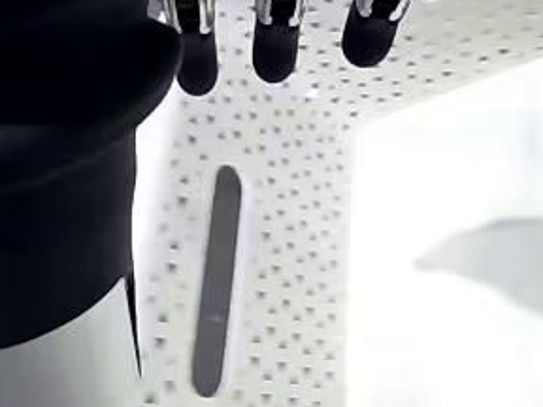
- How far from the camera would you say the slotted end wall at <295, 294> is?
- 11.6 inches.
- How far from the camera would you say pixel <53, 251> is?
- 2.5 inches.
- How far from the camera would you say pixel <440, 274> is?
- 10.6 inches.
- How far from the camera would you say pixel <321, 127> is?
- 12.4 inches.
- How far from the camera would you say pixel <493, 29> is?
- 9.7 inches.
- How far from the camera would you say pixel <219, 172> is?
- 11.2 inches.
